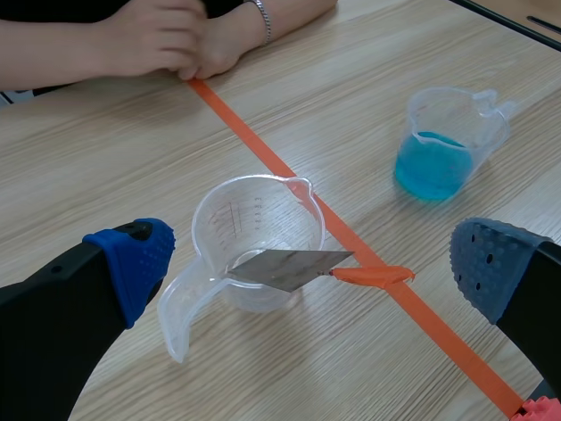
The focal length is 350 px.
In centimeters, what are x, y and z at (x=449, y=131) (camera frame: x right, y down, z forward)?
(18.7, -8.7, 38.6)

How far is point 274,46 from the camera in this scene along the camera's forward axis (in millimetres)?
551

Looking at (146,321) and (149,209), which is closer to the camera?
(146,321)

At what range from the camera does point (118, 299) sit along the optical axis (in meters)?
0.09

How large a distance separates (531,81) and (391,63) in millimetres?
207

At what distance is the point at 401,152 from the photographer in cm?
36.4

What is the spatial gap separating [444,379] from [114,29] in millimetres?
499

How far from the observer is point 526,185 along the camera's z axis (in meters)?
0.40

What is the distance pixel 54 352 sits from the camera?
70 millimetres

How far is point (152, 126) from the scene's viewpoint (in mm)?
434

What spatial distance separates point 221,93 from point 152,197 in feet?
0.62

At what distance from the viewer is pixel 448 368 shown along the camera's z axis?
27.4cm

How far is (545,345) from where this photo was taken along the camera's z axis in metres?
0.08

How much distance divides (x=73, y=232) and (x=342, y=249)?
0.26 metres

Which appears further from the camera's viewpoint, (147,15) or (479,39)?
(479,39)

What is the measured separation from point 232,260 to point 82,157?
22.2cm

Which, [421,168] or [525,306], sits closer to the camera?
[525,306]

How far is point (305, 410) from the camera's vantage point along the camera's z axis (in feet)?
0.83

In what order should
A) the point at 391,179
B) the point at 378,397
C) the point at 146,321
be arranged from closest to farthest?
the point at 378,397 → the point at 146,321 → the point at 391,179

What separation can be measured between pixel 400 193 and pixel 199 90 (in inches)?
11.70

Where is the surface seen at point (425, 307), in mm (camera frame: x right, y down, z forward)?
(128, 85, 305)

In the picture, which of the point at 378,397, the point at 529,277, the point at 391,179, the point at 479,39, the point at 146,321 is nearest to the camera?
the point at 529,277

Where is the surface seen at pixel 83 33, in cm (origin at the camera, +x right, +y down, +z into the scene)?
(-23.5, -21.1, 42.1)
